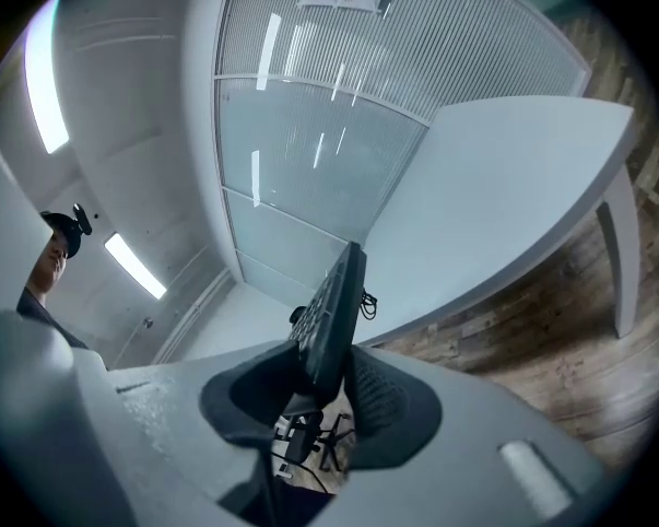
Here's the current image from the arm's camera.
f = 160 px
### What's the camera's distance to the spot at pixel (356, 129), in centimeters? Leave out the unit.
99.1

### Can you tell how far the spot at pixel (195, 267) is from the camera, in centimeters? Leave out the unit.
317.5

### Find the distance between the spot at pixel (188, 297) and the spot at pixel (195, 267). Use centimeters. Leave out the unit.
81.8

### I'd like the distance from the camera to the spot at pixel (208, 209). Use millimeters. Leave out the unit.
2252

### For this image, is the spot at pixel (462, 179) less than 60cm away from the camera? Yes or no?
Yes.

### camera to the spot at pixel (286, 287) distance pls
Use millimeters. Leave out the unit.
3083

